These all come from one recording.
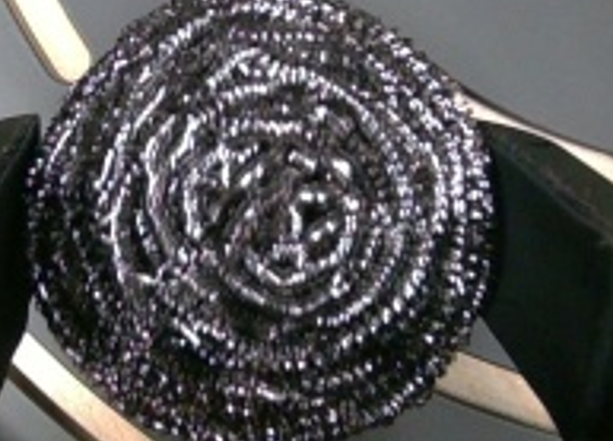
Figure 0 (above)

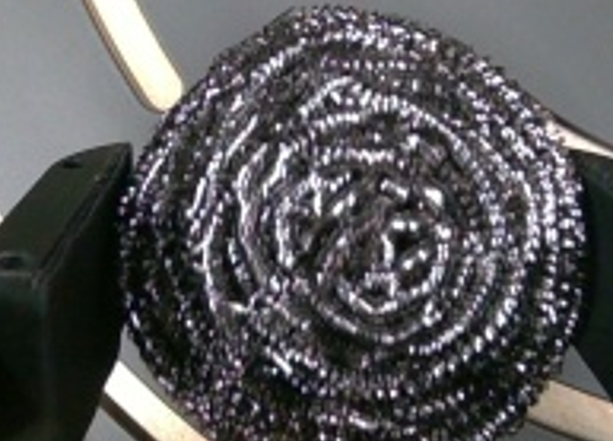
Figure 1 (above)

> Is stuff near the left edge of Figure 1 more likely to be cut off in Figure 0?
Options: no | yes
yes
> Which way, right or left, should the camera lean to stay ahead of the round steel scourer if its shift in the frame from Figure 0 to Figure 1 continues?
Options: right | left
right
